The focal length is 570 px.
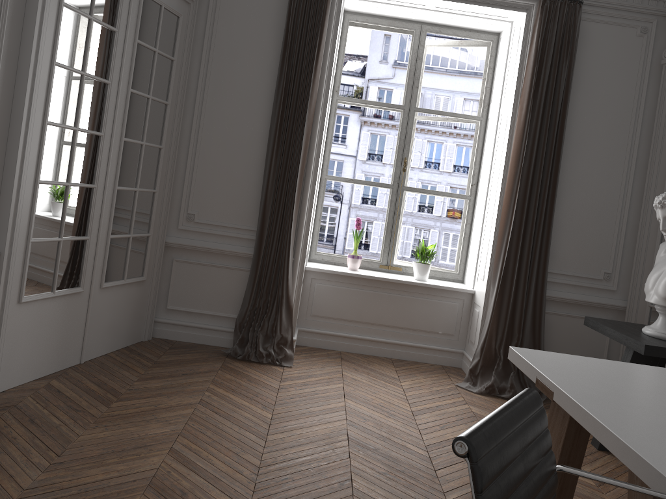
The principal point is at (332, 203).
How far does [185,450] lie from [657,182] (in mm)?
3902

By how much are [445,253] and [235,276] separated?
423 cm

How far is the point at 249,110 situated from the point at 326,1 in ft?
3.43

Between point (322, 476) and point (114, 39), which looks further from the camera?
point (114, 39)

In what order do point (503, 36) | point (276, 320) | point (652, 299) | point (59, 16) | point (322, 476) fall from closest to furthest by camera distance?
point (322, 476) → point (59, 16) → point (652, 299) → point (276, 320) → point (503, 36)

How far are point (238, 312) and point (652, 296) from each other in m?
2.95

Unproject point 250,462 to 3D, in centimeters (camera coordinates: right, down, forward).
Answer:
(-40, 125, 277)

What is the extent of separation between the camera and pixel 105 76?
3.62 metres

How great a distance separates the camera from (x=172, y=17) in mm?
4229

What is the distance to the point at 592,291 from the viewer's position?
466 centimetres

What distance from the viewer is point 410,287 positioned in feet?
16.4

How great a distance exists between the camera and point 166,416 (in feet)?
10.3

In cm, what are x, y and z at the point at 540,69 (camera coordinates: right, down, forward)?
(164, -106, 453)

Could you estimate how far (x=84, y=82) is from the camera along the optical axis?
11.3 feet

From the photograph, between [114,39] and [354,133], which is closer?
[114,39]

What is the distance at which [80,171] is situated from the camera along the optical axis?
11.5 ft

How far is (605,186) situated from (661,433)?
3.23m

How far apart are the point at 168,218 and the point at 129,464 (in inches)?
91.3

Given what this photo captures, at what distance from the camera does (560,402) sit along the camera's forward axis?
2081 millimetres

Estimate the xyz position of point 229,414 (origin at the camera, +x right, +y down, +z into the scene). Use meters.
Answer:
(-0.59, 1.21, 3.30)

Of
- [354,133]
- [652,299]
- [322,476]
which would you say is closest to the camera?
[322,476]

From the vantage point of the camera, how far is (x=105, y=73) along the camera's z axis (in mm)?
3616

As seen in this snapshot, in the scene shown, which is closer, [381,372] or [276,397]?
[276,397]
